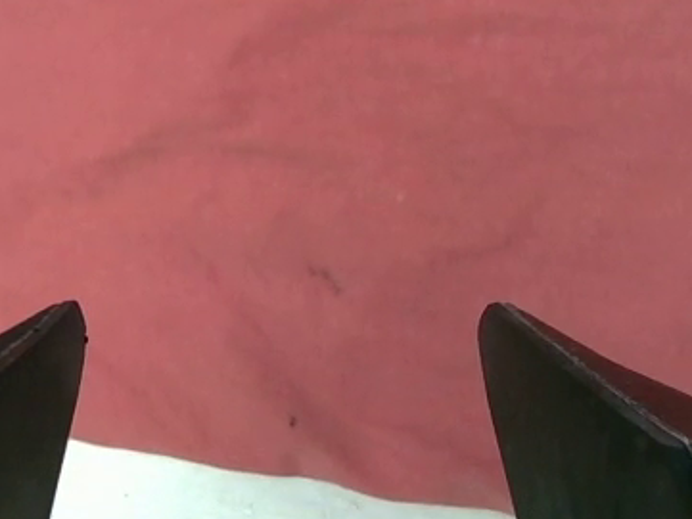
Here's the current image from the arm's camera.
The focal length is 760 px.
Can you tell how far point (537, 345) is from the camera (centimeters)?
Its depth is about 12.1 cm.
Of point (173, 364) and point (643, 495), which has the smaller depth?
Going with point (643, 495).
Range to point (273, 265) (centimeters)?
Looks like 27.0 cm.
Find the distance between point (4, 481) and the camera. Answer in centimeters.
Its depth is about 10.5 cm.
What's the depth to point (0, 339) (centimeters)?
About 11.6 cm from the camera.
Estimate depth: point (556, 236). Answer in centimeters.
Somewhere near 24.9 cm.
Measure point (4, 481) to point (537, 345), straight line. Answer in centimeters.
About 8.2 cm apart.
